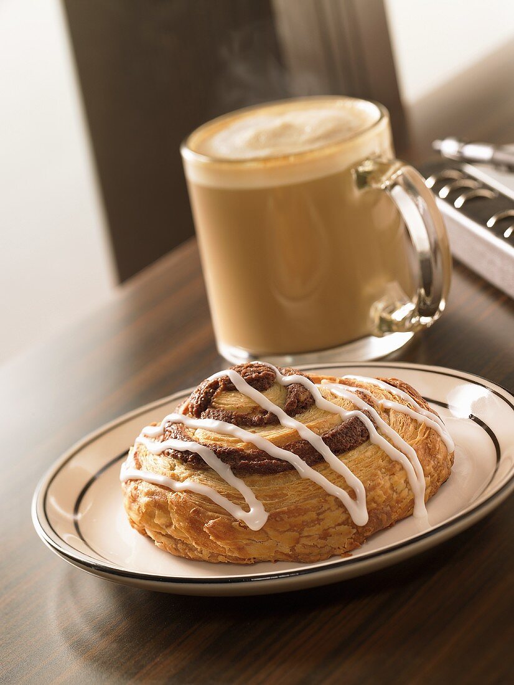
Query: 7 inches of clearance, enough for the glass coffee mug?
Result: Yes.
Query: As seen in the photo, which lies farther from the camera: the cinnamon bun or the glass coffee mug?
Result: The glass coffee mug.
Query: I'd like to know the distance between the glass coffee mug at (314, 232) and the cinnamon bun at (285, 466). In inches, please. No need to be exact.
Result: 5 inches.
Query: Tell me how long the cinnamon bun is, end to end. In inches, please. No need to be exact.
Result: 4 inches.
